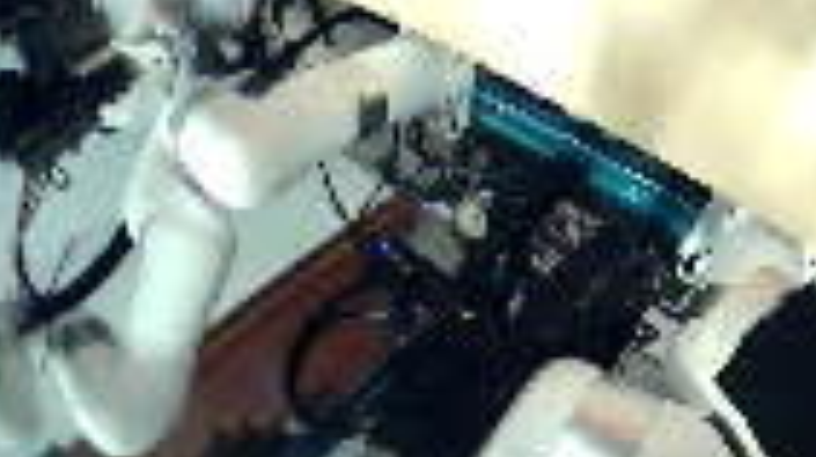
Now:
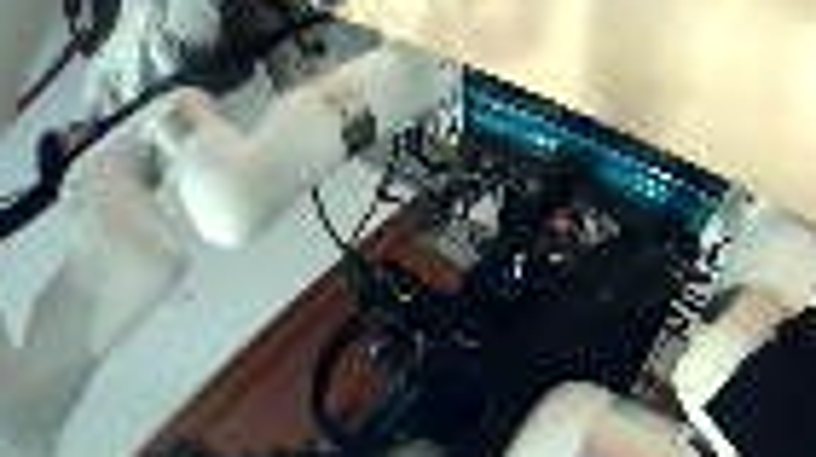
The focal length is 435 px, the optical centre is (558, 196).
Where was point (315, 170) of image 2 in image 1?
[326, 146]
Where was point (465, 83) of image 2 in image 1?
[474, 82]
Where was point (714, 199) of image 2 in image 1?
[698, 210]
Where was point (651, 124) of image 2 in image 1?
[648, 136]
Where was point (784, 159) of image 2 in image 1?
[764, 177]
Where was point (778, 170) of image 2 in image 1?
[758, 187]
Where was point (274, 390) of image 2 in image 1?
[237, 372]
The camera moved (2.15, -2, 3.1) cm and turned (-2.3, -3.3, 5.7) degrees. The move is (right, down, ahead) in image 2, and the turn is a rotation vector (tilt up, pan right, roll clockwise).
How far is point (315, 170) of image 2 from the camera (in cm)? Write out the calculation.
Match in image 1: (326, 146)
Lens distortion: too large to triangulate
Depth ≈ 38.5 cm
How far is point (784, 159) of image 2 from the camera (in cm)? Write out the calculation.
Match in image 1: (764, 177)
Lens distortion: too large to triangulate
Depth ≈ 31.3 cm
